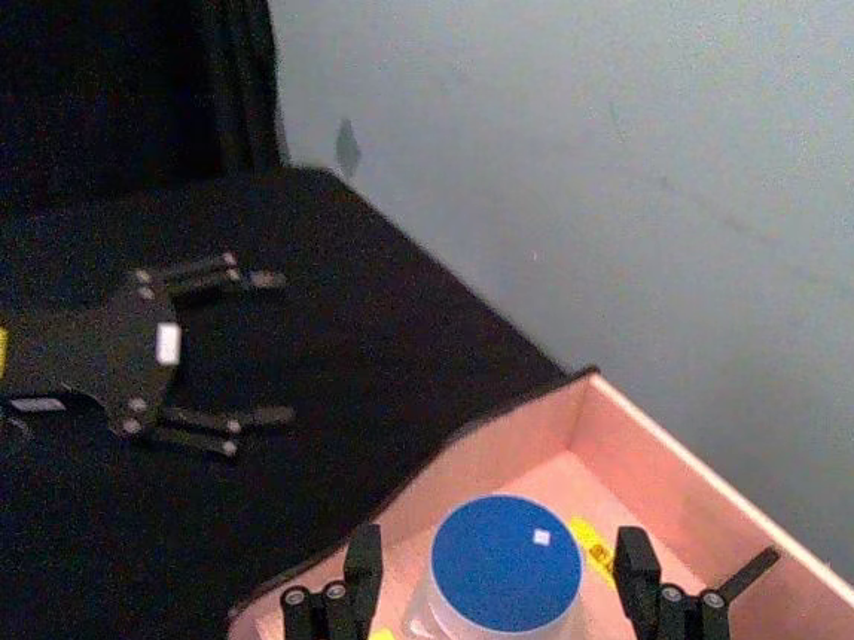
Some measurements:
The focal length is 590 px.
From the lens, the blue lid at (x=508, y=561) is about 20.0 cm away.
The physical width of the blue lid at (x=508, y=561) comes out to 5.1 cm.
